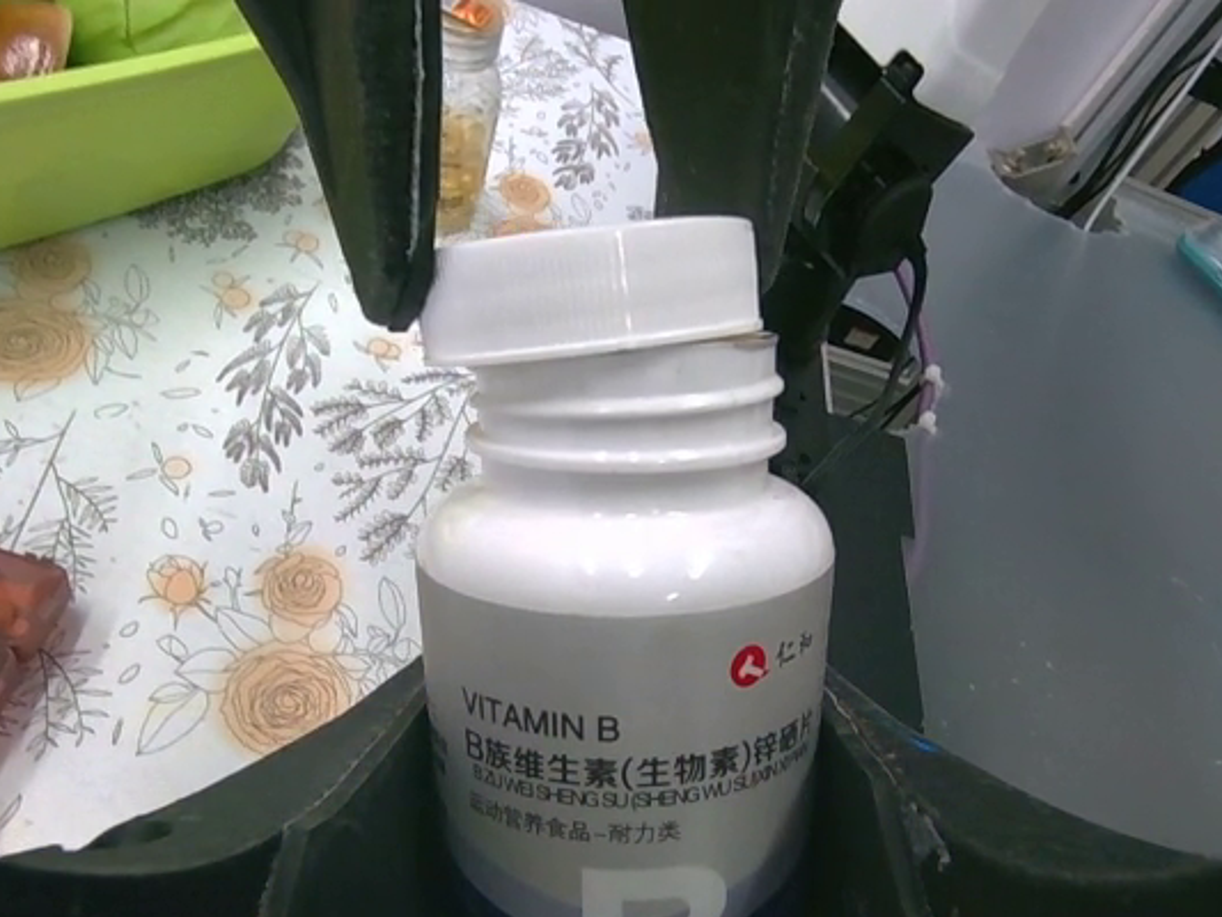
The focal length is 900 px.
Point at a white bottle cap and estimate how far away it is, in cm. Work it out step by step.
Position in the image: (666, 280)
Edge pixels: (424, 308), (757, 273)
Apparent size = √((757 − 424)² + (308 − 273)²) = 335 px
Actual size ≈ 3.5 cm
Distance = focal length × actual size / apparent size = 900 × 3.5 / 335 = 9.4 cm
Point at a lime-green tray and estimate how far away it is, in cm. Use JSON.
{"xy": [35, 159], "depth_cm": 30.6}
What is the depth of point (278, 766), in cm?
9.4
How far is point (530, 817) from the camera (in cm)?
9.6
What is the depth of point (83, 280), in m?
0.346
